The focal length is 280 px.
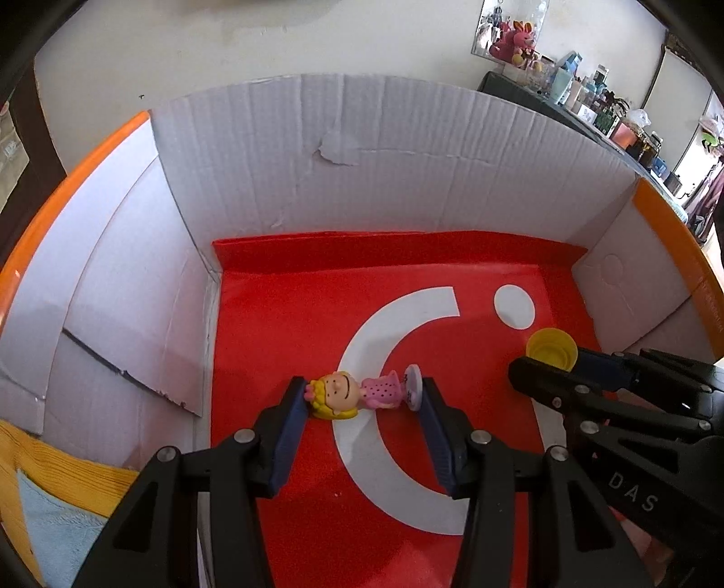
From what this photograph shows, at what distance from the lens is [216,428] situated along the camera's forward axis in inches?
4.35

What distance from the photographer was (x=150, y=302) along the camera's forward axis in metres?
0.083

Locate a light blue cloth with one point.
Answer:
[54, 538]

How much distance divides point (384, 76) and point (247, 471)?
0.459 feet

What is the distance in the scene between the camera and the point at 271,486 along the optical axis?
0.061 m

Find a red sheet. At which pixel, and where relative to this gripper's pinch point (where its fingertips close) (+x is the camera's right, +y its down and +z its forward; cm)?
(281,326), offset (-4.2, -2.8, 0.8)

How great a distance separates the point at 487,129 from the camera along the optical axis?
0.313 feet

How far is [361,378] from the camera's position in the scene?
0.424 feet

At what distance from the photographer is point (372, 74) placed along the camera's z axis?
7.6 cm

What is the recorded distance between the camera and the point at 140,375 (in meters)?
0.072

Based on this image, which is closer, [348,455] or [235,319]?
[348,455]

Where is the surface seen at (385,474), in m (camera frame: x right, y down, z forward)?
(0.010, 0.070, 0.107)

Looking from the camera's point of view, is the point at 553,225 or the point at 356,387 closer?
the point at 356,387

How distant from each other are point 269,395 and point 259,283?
0.208 feet

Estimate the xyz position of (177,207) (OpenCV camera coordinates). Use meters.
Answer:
(-0.087, -0.050, 0.102)

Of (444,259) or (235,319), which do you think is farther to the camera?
(444,259)

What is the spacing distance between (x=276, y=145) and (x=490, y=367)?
14.9 centimetres

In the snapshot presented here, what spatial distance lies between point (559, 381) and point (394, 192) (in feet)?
0.386

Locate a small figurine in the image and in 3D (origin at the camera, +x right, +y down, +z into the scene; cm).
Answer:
(358,394), at (-0.2, 3.3, 11.2)

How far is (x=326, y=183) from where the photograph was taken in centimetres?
11.4
